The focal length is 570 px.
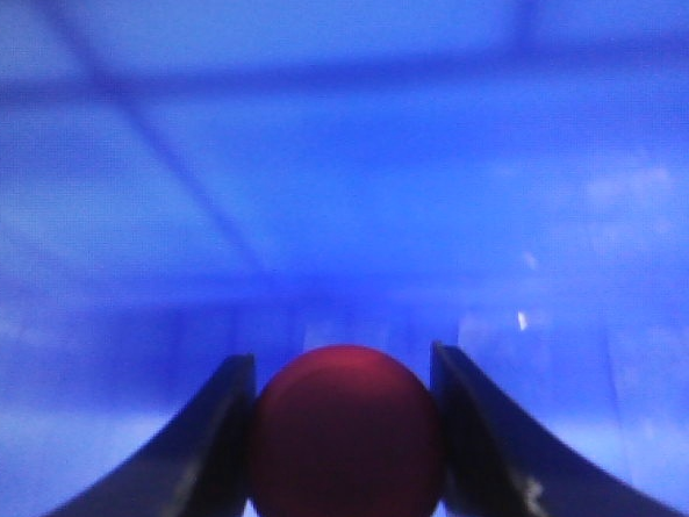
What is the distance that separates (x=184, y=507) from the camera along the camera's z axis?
6.8 centimetres

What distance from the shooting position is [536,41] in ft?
0.258

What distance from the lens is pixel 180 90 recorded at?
89 mm

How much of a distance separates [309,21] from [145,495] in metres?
0.064

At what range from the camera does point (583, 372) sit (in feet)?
0.591

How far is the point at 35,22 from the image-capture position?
0.077m

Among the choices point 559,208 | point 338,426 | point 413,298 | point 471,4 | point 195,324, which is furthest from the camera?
point 195,324

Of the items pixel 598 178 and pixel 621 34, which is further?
pixel 598 178

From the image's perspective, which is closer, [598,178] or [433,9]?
[433,9]

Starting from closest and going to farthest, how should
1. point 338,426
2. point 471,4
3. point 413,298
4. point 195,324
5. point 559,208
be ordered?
1. point 471,4
2. point 338,426
3. point 559,208
4. point 413,298
5. point 195,324

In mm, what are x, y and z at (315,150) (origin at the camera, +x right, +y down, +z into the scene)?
(-5, -20, 105)

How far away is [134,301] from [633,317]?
6.40 inches

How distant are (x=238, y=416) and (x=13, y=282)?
121 mm

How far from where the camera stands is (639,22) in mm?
75

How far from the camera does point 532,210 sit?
126 mm

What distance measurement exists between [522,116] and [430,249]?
5.7 cm

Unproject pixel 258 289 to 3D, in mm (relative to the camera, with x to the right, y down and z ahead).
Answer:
(-27, 10, 180)

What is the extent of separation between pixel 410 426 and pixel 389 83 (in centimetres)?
5.7

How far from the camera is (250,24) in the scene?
7.7 cm

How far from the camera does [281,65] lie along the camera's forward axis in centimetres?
8.4

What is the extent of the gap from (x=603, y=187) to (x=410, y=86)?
0.052m

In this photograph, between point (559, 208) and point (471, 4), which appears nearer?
point (471, 4)

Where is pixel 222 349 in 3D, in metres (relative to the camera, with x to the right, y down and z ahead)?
(-0.042, 0.031, 0.199)
